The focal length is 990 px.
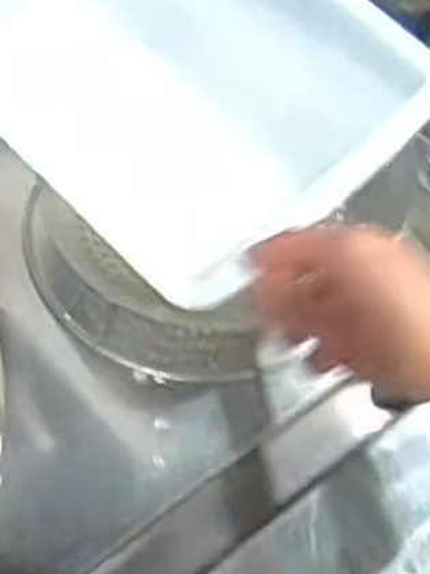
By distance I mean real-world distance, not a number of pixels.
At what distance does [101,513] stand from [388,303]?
352mm

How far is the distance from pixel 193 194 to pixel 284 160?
8.7cm

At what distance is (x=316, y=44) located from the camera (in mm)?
809

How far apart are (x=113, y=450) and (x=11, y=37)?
13.72 inches

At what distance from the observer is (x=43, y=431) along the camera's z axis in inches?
30.30

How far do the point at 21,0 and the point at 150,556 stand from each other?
0.470 meters

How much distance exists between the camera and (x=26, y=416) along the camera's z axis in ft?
2.541

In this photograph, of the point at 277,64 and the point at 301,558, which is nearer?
the point at 301,558

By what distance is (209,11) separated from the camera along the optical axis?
33.11 inches

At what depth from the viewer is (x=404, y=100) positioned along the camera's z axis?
76.0 cm

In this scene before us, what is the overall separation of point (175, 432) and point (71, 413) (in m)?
0.083

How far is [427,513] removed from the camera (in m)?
1.609

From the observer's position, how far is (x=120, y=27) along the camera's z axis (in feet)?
2.789

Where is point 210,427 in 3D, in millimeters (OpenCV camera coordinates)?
(-4, 112, 799)

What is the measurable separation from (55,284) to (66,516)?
0.209 m

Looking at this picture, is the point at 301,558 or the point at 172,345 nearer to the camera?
the point at 301,558

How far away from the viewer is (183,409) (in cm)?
80.3

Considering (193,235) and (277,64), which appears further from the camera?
(277,64)

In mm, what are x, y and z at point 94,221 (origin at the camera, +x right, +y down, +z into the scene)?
(-84, -46, 690)

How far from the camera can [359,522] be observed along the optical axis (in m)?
0.699

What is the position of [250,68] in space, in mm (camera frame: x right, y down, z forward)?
(29, -182, 830)
